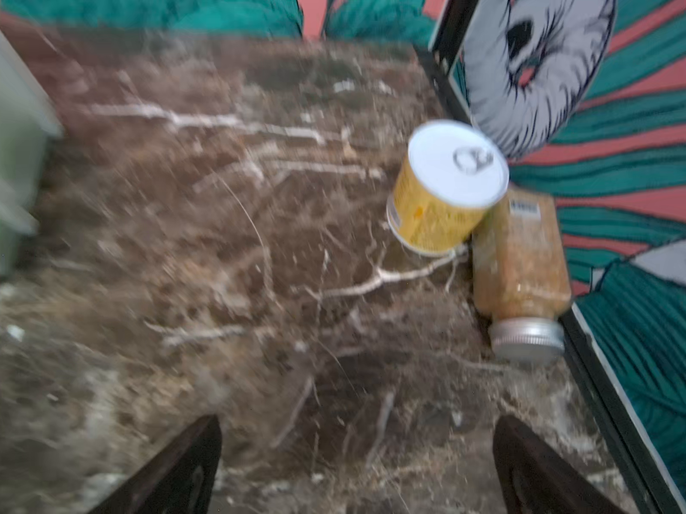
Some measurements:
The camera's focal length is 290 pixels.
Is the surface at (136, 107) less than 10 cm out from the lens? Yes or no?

No

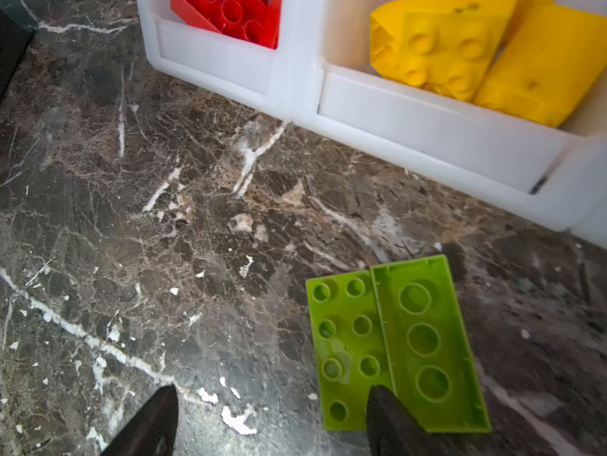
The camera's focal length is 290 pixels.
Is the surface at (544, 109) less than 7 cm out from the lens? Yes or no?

No

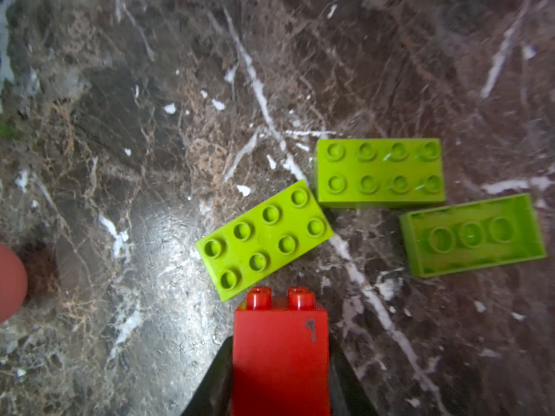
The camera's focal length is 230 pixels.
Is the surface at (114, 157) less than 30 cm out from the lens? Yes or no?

Yes

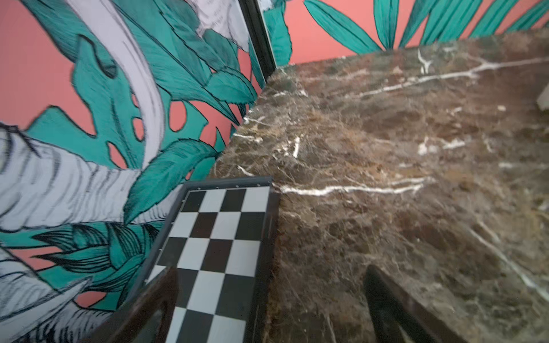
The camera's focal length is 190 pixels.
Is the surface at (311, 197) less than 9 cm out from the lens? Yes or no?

No

